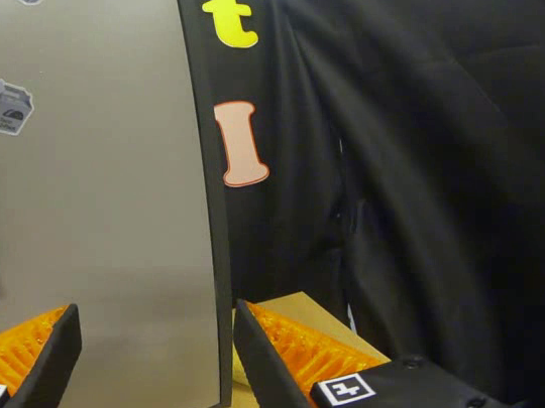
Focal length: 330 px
Along the camera's viewing axis, the spot at (101,301) is twenty-two centimetres out.
As for the spot at (27,84) and the spot at (266,64), the farther away is the spot at (266,64).
Taking depth into account, the spot at (280,258) and the spot at (101,301) are eighty-seven centimetres apart.
The camera is separated from the spot at (280,258) by one hundred seven centimetres.
The actual distance between the spot at (340,144) and the spot at (225,43) is close to fifty-two centimetres.
The spot at (304,148) has a depth from the camera of one hundred five centimetres.
Measured from the camera, the spot at (340,144) is one hundred centimetres away.
